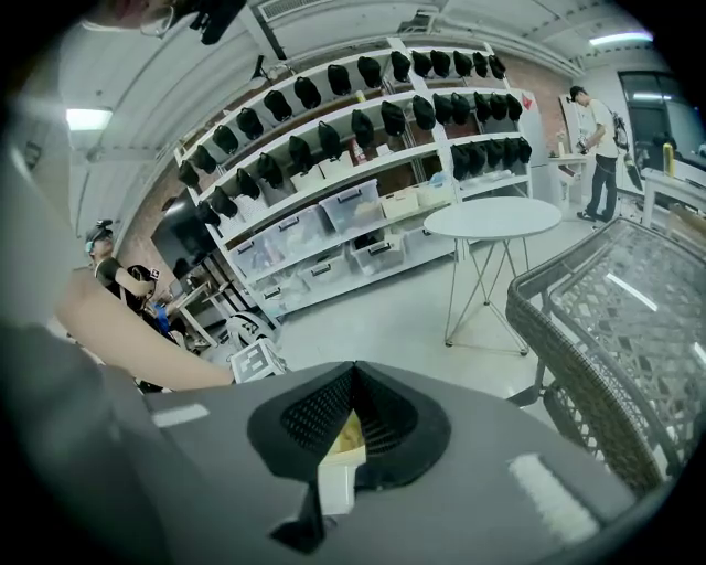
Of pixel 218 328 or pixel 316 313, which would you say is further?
pixel 218 328

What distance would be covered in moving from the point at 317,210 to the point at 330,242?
0.262 m

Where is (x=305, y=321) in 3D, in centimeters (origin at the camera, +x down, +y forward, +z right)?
(40.3, 155.9, -51.0)

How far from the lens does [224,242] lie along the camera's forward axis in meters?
1.188

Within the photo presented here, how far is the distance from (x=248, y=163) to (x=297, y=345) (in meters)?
1.467

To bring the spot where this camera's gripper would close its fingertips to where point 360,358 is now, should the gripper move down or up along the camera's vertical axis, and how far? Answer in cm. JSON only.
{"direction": "down", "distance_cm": 43.4}

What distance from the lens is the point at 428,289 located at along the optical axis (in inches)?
49.88

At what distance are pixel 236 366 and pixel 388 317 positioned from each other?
42.66 inches

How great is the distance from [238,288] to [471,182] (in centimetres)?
283.0

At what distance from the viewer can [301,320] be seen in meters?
1.592

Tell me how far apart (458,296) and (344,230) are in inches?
37.77

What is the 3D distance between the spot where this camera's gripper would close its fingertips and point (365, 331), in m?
1.101

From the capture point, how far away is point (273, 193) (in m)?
1.106

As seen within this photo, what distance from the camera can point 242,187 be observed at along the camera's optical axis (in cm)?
93.8

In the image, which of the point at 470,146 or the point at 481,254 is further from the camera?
the point at 481,254

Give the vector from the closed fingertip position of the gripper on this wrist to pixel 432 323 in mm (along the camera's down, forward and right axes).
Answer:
(222, 878, 486)

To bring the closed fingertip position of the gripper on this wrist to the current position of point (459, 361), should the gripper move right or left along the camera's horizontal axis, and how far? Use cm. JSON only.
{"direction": "right", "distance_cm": 52.2}

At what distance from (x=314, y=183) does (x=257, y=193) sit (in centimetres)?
44.1

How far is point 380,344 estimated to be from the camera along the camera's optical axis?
3.342 feet

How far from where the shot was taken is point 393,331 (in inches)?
42.03

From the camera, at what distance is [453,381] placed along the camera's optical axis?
0.651 metres

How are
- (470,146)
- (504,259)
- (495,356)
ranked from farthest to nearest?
(504,259)
(470,146)
(495,356)

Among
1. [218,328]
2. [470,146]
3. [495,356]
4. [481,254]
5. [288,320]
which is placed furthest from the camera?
[218,328]

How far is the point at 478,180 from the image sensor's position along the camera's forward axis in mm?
1162

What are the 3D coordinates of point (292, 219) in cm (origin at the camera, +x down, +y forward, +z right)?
(-44.4, 111.9, -46.5)

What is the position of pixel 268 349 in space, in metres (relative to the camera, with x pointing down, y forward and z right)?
(0.109, 0.235, -0.141)

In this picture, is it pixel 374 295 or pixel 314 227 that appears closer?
pixel 314 227
